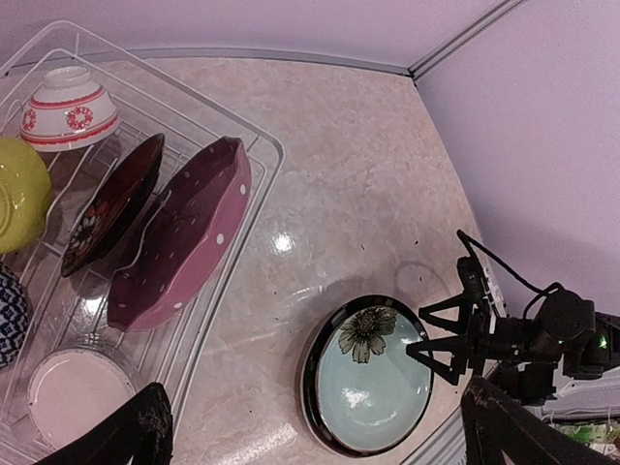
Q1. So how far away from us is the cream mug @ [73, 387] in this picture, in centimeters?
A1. Approx. 15.5 centimeters

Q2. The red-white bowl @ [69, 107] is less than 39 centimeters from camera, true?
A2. Yes

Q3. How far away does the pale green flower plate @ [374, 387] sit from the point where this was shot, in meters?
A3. Approx. 0.425 meters

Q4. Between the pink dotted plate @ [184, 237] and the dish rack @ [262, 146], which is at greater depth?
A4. The dish rack

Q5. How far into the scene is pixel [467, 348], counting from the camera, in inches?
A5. Approx. 14.4 inches

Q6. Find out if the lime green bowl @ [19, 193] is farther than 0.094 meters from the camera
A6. Yes

